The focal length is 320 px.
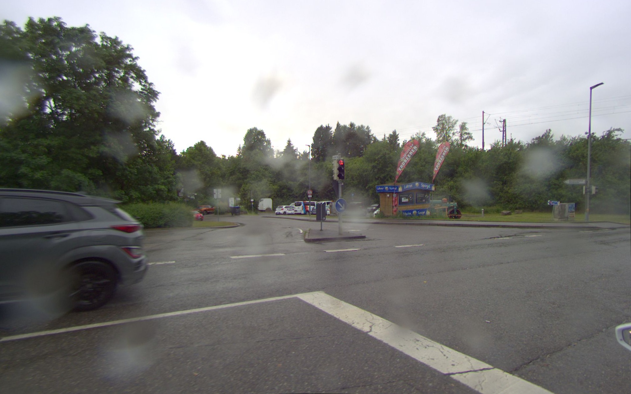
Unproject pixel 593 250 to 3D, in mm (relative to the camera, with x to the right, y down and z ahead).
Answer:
(8844, 1558, 10377)

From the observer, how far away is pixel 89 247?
14.0 ft

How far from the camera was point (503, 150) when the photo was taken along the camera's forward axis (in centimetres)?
4516

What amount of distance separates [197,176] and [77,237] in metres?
63.3

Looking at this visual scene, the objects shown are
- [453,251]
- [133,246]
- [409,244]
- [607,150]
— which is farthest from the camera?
[607,150]

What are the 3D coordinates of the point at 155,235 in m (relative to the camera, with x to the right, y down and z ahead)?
(-2.35, 0.51, 4.68)

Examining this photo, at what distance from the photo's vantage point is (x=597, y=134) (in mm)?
43900

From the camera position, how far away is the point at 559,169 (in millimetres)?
41064

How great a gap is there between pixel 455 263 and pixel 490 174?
4350cm

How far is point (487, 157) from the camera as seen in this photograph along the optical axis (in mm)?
46093

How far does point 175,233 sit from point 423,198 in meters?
25.6

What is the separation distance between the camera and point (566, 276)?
6.53 m

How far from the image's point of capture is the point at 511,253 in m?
9.23

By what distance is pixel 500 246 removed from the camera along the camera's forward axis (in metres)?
10.6

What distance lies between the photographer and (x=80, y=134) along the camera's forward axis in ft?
63.0

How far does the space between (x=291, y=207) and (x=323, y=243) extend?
117 feet

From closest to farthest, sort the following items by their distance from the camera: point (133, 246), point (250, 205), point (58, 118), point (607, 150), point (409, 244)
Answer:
point (133, 246) → point (409, 244) → point (58, 118) → point (607, 150) → point (250, 205)

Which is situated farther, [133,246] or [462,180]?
[462,180]

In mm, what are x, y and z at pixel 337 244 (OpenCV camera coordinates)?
(624, 1386, 10335)

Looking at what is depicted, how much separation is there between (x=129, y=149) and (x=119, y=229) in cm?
2449

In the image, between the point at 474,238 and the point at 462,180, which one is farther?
the point at 462,180

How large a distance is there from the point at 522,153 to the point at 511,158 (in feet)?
11.8

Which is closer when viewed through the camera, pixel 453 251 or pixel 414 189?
pixel 453 251
